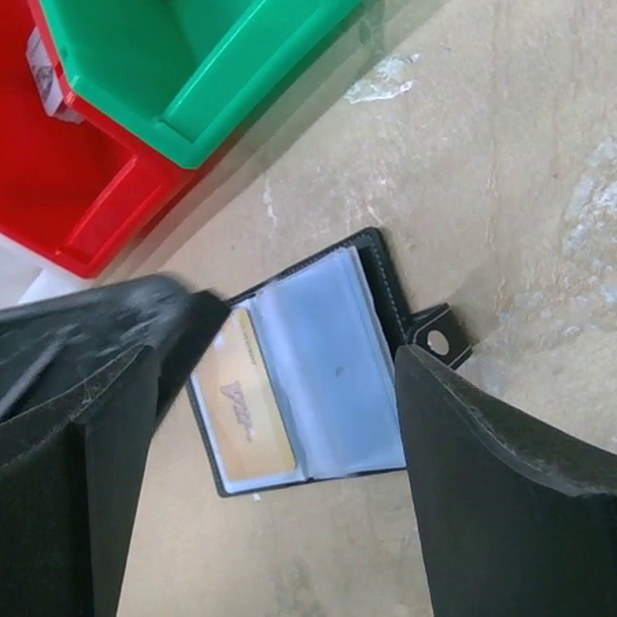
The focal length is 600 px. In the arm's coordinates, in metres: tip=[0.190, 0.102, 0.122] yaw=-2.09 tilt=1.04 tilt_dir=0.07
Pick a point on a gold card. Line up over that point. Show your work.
Gold card: pixel (243, 414)
Spot straight below the gripper: (479, 316)
Gap right in the picture ≈ -0.126 m
Gap up in the picture ≈ -0.063 m
Picture right, in the arm's axes = (cos(yaw), sin(yaw)) = (cos(-2.09), sin(-2.09)) = (-0.496, -0.868)
Picture up, in the arm's axes = (-sin(yaw), cos(yaw)) = (0.868, -0.496)
Move = gap right * picture right + gap up * picture up = -0.126 * (-0.496, -0.868) + (-0.063) * (0.868, -0.496) = (0.008, 0.141) m
Target = tip + move = (0.190, 0.102) + (0.008, 0.141) = (0.198, 0.243) m
Distance to move = sqrt(0.008^2 + 0.141^2) = 0.141 m
Lined up already (within 0.02 m)? 0.141 >= 0.02, so no
